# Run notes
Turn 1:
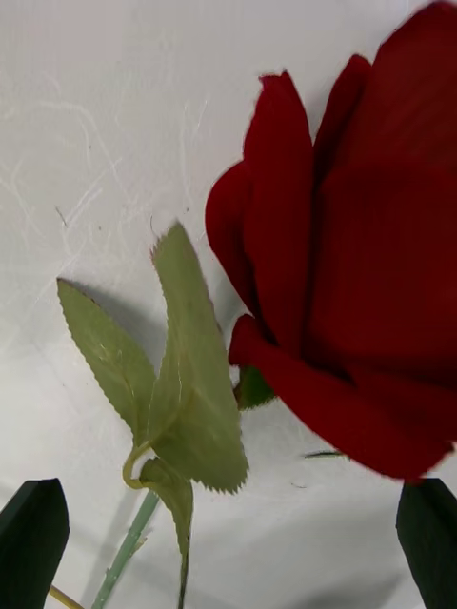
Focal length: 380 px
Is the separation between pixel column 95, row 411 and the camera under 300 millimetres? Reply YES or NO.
YES
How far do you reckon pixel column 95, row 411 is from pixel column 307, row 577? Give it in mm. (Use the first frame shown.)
145 millimetres
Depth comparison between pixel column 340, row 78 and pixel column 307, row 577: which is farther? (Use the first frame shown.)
Pixel column 307, row 577
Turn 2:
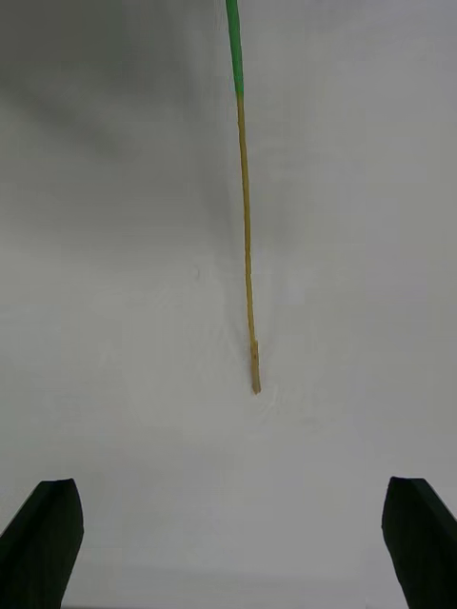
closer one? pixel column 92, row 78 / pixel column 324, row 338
Pixel column 92, row 78
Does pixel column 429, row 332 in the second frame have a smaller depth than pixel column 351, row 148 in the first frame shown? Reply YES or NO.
NO
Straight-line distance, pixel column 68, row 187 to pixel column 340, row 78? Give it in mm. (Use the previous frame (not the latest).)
77 millimetres
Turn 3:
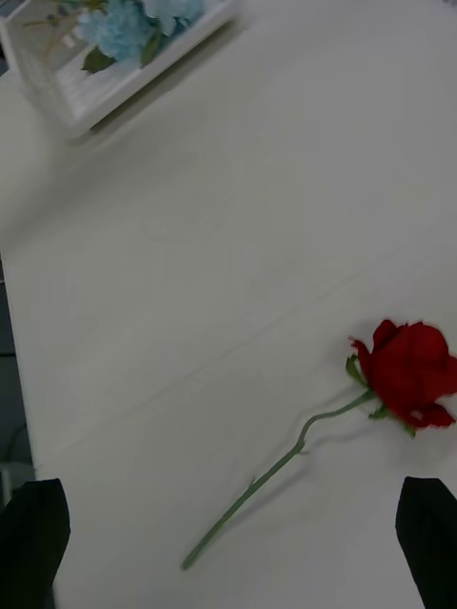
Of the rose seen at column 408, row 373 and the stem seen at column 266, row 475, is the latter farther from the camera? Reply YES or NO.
YES
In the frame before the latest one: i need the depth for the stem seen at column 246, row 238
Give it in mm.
194 millimetres
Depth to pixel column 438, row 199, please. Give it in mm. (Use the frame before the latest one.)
202 millimetres
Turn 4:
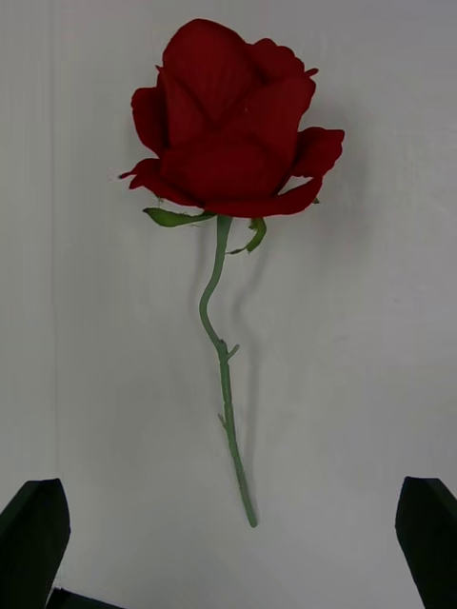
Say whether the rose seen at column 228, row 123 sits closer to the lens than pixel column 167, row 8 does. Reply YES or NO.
YES
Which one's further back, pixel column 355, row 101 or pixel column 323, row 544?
Pixel column 323, row 544
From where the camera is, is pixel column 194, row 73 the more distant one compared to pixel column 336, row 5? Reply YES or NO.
NO
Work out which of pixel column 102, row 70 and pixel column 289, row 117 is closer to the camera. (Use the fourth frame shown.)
Pixel column 289, row 117
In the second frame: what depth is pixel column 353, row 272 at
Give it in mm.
208 millimetres
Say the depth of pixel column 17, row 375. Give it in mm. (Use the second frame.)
201 millimetres
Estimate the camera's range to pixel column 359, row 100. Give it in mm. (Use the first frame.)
96 millimetres
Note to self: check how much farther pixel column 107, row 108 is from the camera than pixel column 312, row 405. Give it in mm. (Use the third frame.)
252 millimetres
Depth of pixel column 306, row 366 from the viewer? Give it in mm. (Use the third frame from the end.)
223 millimetres
